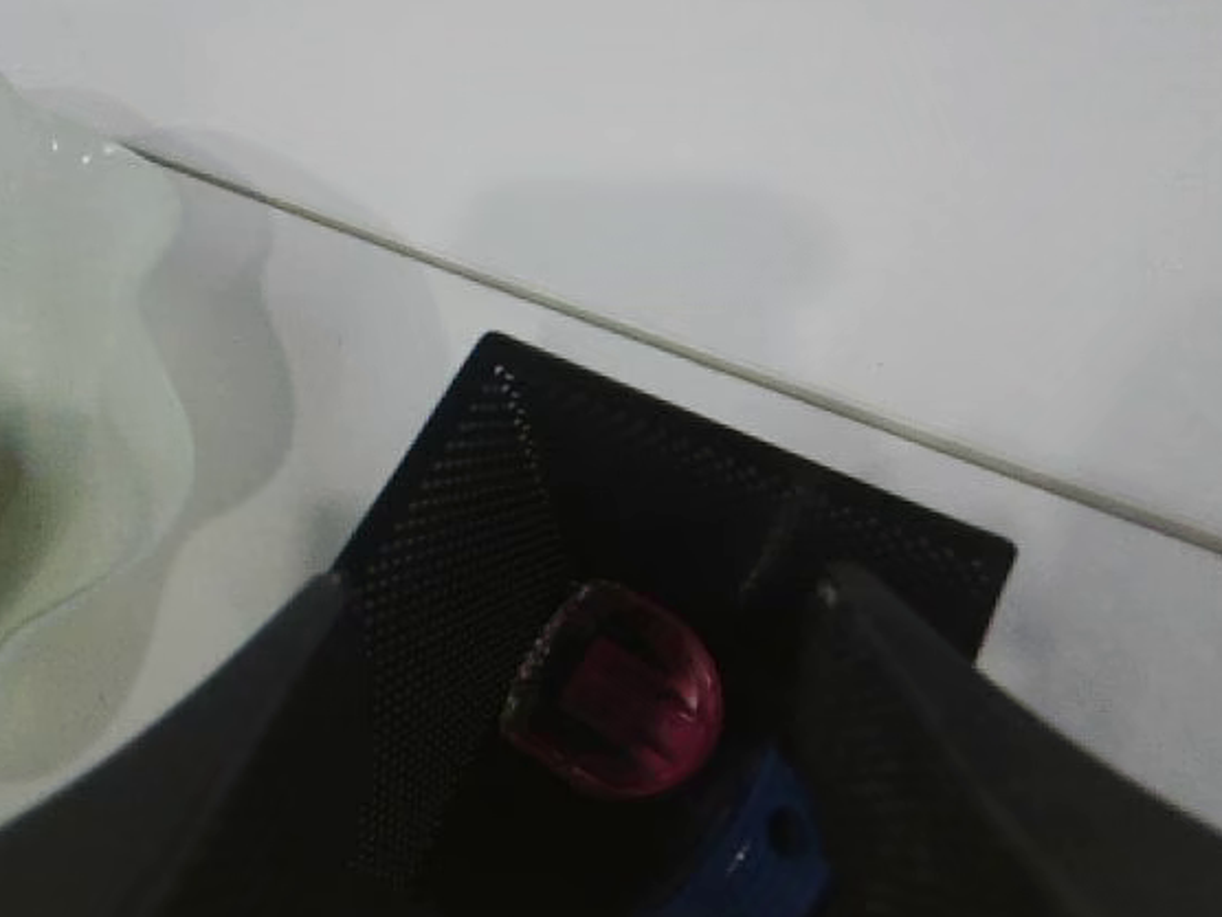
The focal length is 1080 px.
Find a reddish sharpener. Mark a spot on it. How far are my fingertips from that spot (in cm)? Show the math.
Where the fingertips would meet: at (578, 599), depth ≈ 12.1 cm
Reddish sharpener: at (616, 691), depth ≈ 20.6 cm
Ahead = object depth - fingertip depth = 20.6 - 12.1 = 8.5 cm
Right of the fingertips ≈ 0.6 cm
Down from the fingertips ≈ 3.5 cm
Total distance = √(ahead² + right² + down²) = √(8.5² + 0.6² + 3.5²) = 9.2 cm
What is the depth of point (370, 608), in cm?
13.9
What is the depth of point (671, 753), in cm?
19.8
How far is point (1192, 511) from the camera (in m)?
0.23
